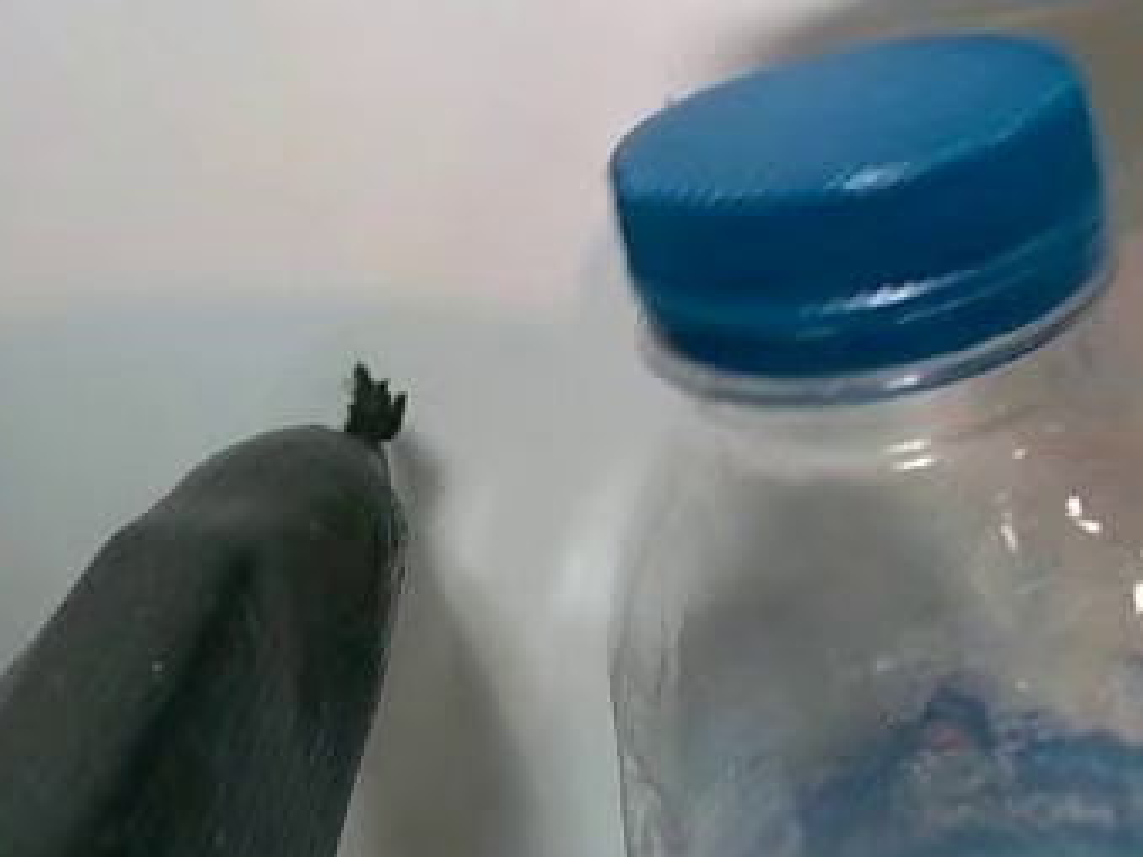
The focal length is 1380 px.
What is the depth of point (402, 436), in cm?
9.0
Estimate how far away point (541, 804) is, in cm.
11.1
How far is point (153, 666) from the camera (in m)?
0.064
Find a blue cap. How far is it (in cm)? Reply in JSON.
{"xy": [868, 204], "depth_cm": 7.0}
